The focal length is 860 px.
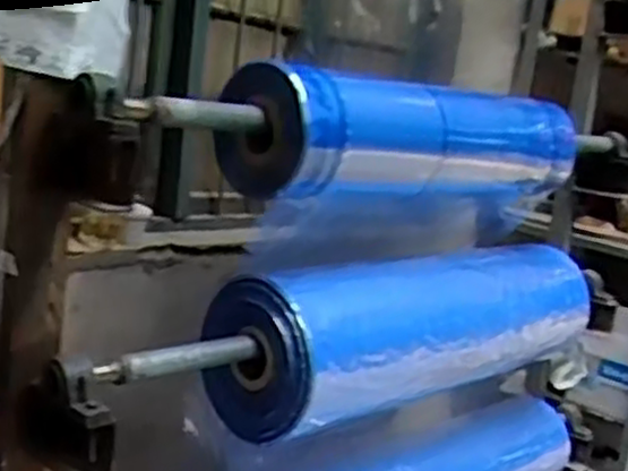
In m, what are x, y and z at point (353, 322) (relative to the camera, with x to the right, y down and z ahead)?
(0.066, 0.145, 1.432)

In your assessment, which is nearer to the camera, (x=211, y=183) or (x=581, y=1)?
(x=211, y=183)

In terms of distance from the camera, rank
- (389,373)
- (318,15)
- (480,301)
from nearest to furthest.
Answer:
(389,373) < (480,301) < (318,15)

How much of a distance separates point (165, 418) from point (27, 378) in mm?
641

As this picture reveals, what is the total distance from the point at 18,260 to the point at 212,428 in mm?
512

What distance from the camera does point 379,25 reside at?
66.85 inches

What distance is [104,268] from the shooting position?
67.16 inches

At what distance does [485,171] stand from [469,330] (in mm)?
320

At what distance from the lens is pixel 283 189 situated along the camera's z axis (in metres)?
1.33

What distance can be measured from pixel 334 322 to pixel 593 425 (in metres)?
1.32

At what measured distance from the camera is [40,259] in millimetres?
1217

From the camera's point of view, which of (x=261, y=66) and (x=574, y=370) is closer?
(x=261, y=66)

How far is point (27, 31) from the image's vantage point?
112.9 cm

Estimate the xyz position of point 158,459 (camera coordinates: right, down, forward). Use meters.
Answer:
(-0.333, 0.481, 1.842)

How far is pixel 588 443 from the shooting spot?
2.43 m

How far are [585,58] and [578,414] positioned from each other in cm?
97.8

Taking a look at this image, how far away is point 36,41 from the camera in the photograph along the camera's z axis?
3.723ft

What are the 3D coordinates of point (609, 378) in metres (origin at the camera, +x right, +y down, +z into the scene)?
(0.815, 0.395, 2.360)

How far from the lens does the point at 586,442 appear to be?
2.42m

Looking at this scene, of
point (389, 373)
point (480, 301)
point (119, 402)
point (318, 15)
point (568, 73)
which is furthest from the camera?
point (568, 73)

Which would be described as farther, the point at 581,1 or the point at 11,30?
the point at 581,1

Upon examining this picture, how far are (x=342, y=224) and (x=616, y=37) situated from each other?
1.00 meters

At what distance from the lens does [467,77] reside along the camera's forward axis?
6.984ft
